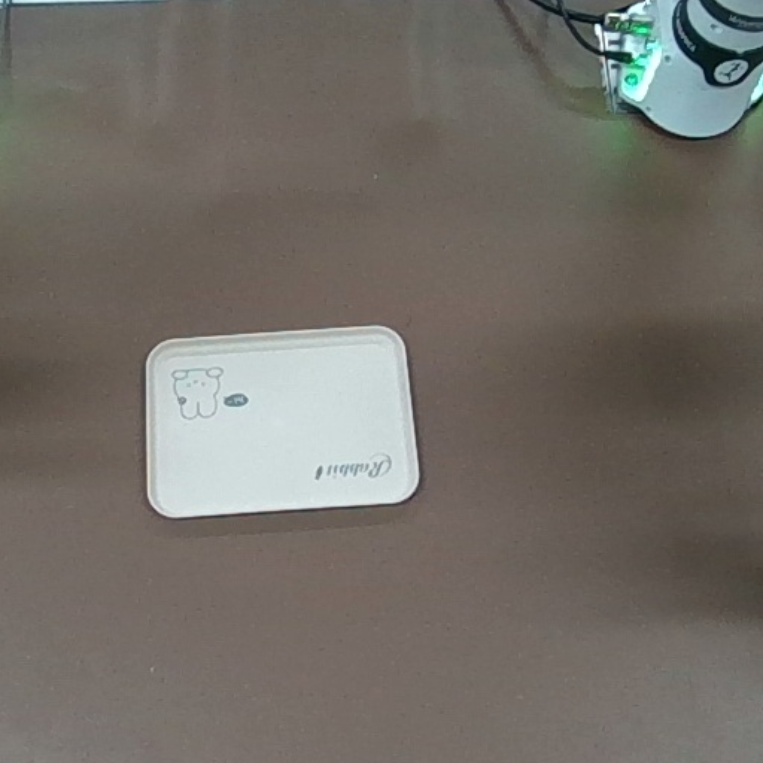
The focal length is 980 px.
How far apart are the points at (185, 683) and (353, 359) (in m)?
0.418
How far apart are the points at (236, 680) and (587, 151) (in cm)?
79.6
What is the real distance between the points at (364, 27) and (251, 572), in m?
0.760
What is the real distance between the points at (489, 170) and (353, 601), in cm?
58.5
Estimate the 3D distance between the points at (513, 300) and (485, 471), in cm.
22.8
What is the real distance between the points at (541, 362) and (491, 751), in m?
0.449
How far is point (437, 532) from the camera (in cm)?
108.8
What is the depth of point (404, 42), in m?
1.314
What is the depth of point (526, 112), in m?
1.285
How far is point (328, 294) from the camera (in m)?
1.195
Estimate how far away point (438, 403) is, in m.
1.145
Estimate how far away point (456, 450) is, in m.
1.121
